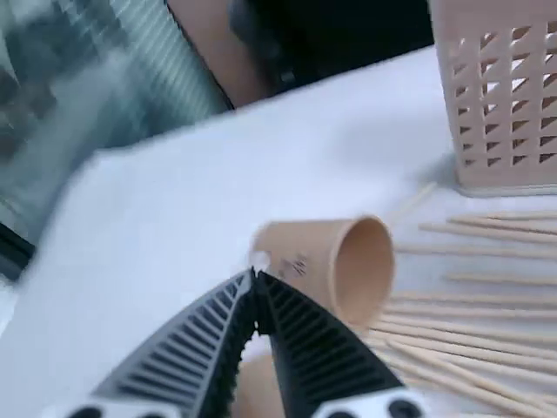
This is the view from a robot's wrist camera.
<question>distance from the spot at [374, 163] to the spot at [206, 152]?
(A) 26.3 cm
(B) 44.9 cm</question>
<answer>A</answer>
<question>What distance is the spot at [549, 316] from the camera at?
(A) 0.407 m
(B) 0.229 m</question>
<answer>B</answer>
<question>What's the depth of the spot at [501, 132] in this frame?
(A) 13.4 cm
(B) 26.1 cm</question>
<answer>B</answer>
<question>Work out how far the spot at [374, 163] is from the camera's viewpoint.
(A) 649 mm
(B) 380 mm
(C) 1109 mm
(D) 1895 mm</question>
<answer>B</answer>
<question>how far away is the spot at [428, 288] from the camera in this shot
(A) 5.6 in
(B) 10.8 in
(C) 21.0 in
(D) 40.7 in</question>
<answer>B</answer>
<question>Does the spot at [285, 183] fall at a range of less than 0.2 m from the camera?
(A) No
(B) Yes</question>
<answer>A</answer>
